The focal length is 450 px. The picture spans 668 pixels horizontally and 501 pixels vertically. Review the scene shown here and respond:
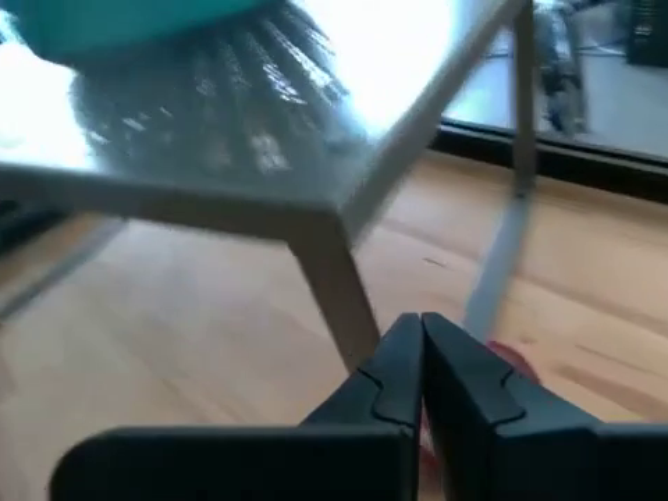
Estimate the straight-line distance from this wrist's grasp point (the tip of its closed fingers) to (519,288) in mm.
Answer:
145

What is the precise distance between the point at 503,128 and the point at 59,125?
27.7 centimetres

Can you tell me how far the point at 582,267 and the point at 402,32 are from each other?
159 millimetres

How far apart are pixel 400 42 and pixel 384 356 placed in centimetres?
11.0

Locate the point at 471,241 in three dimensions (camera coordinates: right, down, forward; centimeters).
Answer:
(8.4, -0.6, 26.9)

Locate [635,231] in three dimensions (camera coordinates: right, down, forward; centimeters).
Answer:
(17.2, -1.1, 24.0)

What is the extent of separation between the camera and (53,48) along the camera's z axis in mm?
196

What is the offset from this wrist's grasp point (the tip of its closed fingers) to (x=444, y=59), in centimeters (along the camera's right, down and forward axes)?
(0.9, -7.4, 1.9)

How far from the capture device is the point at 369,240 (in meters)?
0.29

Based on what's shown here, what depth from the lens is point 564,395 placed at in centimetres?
18.0

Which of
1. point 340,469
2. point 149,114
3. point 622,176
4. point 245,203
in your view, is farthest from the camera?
point 622,176

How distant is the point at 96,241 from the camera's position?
0.39 meters

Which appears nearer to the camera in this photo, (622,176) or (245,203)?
(245,203)

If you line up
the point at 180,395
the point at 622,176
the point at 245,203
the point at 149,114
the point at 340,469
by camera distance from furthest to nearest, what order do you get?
the point at 622,176 → the point at 180,395 → the point at 149,114 → the point at 245,203 → the point at 340,469

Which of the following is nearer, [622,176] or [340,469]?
[340,469]

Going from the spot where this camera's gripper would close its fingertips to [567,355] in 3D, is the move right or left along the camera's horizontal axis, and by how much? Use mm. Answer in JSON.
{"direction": "right", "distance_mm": 83}

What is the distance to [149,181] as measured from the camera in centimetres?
11.0

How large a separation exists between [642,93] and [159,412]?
7.941ft

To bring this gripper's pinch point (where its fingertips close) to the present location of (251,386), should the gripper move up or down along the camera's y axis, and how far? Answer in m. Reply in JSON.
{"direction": "down", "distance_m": 0.049}

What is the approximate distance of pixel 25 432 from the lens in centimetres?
24.7

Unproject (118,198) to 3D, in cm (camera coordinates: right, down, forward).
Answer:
(-5.3, -1.3, 11.7)

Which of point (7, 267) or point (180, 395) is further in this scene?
point (7, 267)

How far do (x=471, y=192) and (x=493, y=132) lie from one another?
5.5 centimetres

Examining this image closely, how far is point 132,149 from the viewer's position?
0.12 metres

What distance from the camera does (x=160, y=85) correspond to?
16.1 centimetres

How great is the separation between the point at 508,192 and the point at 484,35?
16.6cm

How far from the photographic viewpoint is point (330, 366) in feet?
0.74
